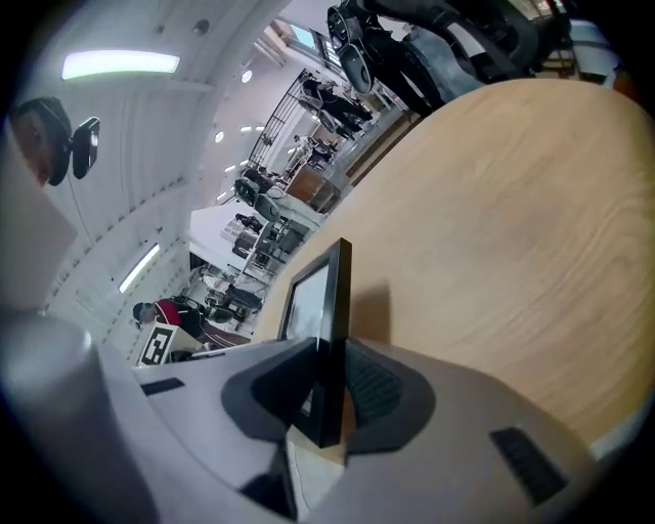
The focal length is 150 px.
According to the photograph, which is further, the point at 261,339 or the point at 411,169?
the point at 261,339

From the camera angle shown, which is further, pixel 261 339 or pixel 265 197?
pixel 265 197

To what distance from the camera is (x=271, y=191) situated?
195.2 centimetres

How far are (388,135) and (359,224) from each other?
2137mm

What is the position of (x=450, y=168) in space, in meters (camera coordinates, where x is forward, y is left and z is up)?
(0.146, -0.150, 0.120)

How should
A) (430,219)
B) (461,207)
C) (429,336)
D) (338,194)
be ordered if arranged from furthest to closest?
(338,194) > (430,219) > (461,207) > (429,336)

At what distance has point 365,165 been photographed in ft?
5.75

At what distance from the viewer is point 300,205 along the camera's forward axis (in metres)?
2.11

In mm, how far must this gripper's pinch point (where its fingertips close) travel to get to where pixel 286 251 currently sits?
3567

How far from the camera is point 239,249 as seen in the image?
12.124 ft

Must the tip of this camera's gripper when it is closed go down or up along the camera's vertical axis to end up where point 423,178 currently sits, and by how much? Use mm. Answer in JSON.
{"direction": "up", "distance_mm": 175}

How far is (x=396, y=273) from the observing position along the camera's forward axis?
153mm

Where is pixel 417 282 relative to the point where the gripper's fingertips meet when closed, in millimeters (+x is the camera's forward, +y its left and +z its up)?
(21, -84, 36)

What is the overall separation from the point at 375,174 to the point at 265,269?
3956mm

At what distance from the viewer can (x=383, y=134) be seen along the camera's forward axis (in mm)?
1580

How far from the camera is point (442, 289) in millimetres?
104

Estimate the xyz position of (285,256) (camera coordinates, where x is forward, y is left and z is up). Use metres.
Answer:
(3.637, 1.093, 0.187)

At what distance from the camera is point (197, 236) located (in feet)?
11.71

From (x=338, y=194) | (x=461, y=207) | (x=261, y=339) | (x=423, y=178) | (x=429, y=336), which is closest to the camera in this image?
(x=429, y=336)

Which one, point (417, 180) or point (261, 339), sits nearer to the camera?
point (417, 180)

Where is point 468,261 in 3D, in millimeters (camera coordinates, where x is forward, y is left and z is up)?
(95, -104, 2)

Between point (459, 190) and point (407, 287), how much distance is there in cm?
11.7

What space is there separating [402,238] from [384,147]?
1982mm

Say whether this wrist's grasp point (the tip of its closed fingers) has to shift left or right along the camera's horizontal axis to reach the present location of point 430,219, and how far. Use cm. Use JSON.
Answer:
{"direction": "right", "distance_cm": 11.4}

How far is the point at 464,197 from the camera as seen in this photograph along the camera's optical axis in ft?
0.39

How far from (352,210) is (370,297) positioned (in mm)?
236

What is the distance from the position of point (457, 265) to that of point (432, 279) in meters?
0.02
